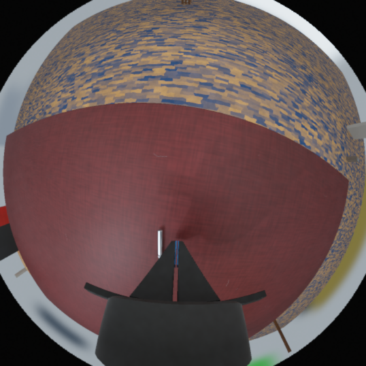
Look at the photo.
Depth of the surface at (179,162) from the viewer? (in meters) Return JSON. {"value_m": 0.107}
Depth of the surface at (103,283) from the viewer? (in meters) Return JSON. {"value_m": 0.129}
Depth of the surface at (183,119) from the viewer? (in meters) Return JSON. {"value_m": 0.103}
